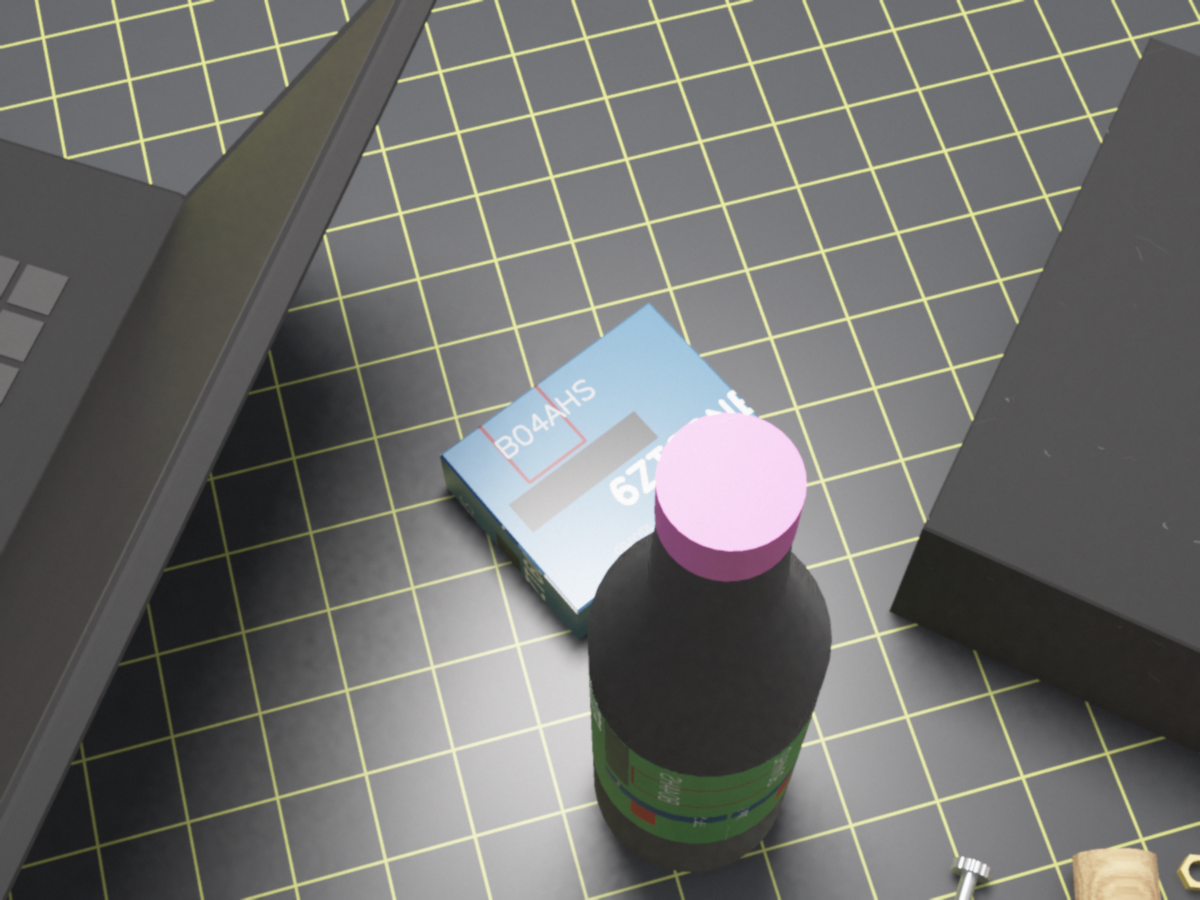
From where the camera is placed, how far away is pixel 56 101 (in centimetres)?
68.2

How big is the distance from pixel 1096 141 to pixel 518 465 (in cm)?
25.3

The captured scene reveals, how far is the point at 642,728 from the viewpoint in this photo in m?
0.437

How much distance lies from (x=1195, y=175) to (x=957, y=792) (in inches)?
8.21

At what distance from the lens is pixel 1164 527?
0.529 metres

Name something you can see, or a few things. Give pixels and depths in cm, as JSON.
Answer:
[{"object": "box", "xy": [585, 457], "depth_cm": 59.1}]

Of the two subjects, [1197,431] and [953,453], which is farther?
[953,453]

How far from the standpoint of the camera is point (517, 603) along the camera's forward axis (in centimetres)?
59.8

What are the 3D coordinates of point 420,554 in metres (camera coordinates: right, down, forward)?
(-0.059, 0.035, 0.606)

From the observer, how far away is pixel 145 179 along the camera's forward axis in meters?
0.668

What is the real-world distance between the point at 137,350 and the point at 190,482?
0.518 feet

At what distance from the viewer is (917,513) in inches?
24.03

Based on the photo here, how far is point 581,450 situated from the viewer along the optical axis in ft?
1.941

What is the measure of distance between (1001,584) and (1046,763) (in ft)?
0.241

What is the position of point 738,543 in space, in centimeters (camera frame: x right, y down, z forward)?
(2.7, 1.8, 35.8)

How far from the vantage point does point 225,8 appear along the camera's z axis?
700 millimetres

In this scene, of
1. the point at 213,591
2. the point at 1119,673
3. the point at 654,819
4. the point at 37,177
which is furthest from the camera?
the point at 37,177

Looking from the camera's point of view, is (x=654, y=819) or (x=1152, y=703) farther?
(x=1152, y=703)
